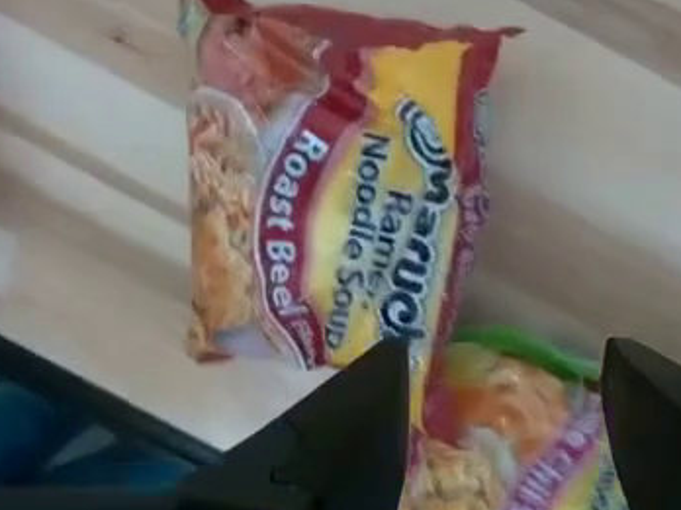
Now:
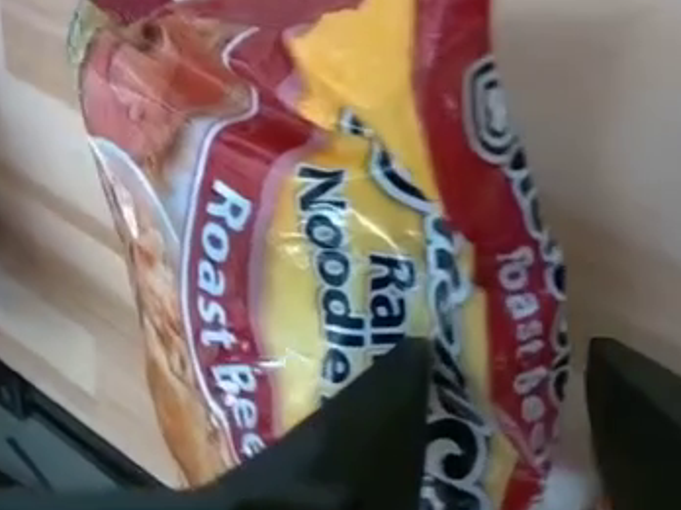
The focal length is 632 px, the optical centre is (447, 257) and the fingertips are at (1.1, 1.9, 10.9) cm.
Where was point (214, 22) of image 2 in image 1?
[300, 30]
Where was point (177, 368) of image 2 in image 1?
[236, 240]
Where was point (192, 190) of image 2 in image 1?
[284, 132]
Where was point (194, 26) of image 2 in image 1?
[287, 30]
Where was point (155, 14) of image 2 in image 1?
[249, 13]
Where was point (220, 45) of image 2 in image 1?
[310, 46]
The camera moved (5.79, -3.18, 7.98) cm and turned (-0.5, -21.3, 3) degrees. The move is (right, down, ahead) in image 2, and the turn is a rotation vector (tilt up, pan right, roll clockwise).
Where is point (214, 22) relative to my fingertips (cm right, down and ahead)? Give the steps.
In image 1: (300, 30)
Lens distortion: small
Without the rotation = (300, 30) rotated by (0.5, 21.3, -3) degrees = (526, 30)
Parallax in x = 526 - 214 = 312 px
Pixels from centre = 526 - 447 = 79 px
Depth = (focal length × move right - pixels from centre × move ahead) / parallax = (632 × 5.79 - 79 × 7.98) / 312 = (3659.28 - 630.42) / 312 = 3028.86 / 312 = 9.7 cm
Right of the camera = (x - centre x) × depth / focal length = (214 - 447) × 9.7 / 632 = -3.6 cm
Down from the camera = (y - centre y) × depth / focal length = (22 - 257) × 9.7 / 632 = -3.6 cm
Offset = (right, down, depth) - fingertips = (-3.6, -3.6, 9.7) - (1.1, 1.9, 10.9) = (-4.7, -5.5, -1.2) cm
Between the fingers? no
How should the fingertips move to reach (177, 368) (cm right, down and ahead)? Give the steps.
In image 1: (236, 240)
Lens distortion: small
Without the rotation = (236, 240) rotated by (0.5, 21.3, -3) degrees = (478, 240)
Parallax in x = 478 - 177 = 301 px
Pixels from centre = 478 - 447 = 31 px
Depth = (focal length × move right - pixels from centre × move ahead) / parallax = (632 × 5.79 - 31 × 7.98) / 301 = (3659.28 - 247.38) / 301 = 3411.9 / 301 = 11.3 cm
Right of the camera = (x - centre x) × depth / focal length = (177 - 447) × 11.3 / 632 = -4.8 cm
Down from the camera = (y - centre y) × depth / focal length = (368 - 257) × 11.3 / 632 = 2.0 cm
Offset = (right, down, depth) - fingertips = (-4.8, 2.0, 11.3) - (1.1, 1.9, 10.9) = (-5.9, 0.1, 0.4) cm
Between the fingers? no
